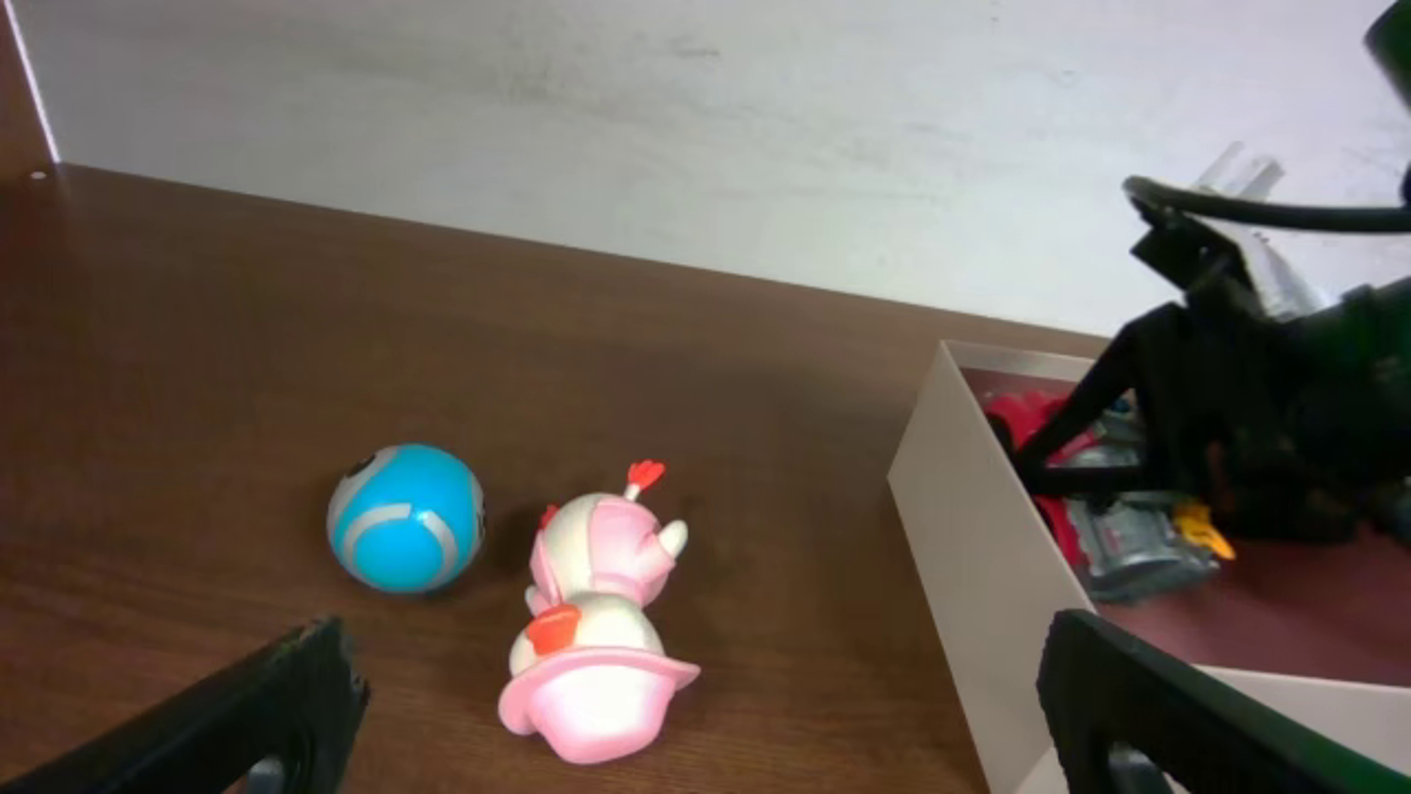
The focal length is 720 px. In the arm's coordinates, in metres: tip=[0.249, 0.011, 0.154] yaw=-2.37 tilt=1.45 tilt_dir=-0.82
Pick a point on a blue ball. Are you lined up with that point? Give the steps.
Blue ball: pixel (408, 499)
Where the gripper would land if lowered straight down: below the picture
Gap right in the picture ≈ -0.093 m
Gap up in the picture ≈ 0.141 m
Picture right, in the arm's axes = (cos(yaw), sin(yaw)) = (cos(-2.37), sin(-2.37)) = (-0.717, -0.697)
Picture up, in the arm's axes = (-sin(yaw), cos(yaw)) = (0.697, -0.717)
Move = gap right × picture right + gap up × picture up = -0.093 × (-0.717, -0.697) + 0.141 × (0.697, -0.717) = (0.165, -0.036) m
Target = tip + move = (0.249, 0.011) + (0.165, -0.036) = (0.414, -0.025) m
Distance to move = √(0.165² + (-0.036)²) = 0.169 m
Lined up (within 0.02 m)? 0.169 ≥ 0.02, so no
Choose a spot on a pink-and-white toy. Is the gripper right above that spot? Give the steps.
Pink-and-white toy: pixel (596, 682)
Where the gripper would land if lowered straight down: below the picture
Gap right in the picture ≈ -0.014 m
Gap up in the picture ≈ 0.080 m
Picture right, in the arm's axes = (cos(yaw), sin(yaw)) = (cos(-2.37), sin(-2.37)) = (-0.717, -0.697)
Picture up, in the arm's axes = (-sin(yaw), cos(yaw)) = (0.697, -0.717)
Move = gap right × picture right + gap up × picture up = -0.014 × (-0.717, -0.697) + 0.080 × (0.697, -0.717) = (0.066, -0.048) m
Target = tip + move = (0.249, 0.011) + (0.066, -0.048) = (0.315, -0.037) m
Distance to move = √(0.066² + (-0.048)²) = 0.082 m
Lined up (within 0.02 m)? 0.082 ≥ 0.02, so no
